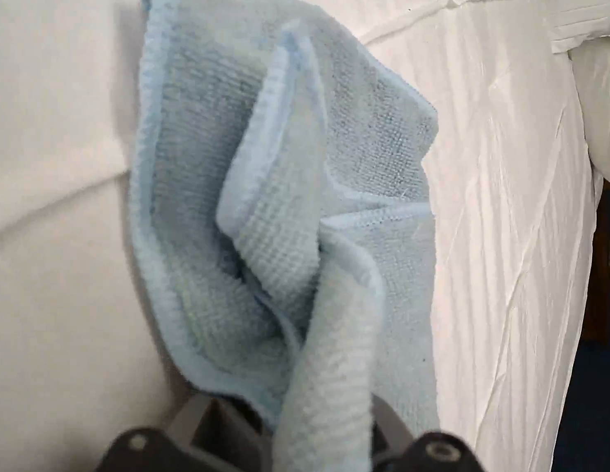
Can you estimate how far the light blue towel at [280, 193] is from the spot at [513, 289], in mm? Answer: 318 millimeters
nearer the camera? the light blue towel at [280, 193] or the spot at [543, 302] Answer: The light blue towel at [280, 193]
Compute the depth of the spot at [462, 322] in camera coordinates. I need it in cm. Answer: 23.7 centimeters
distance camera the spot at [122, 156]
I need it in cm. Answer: 7.8 centimeters
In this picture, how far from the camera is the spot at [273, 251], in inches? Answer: 3.8 inches
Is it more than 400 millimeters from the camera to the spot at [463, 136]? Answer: No
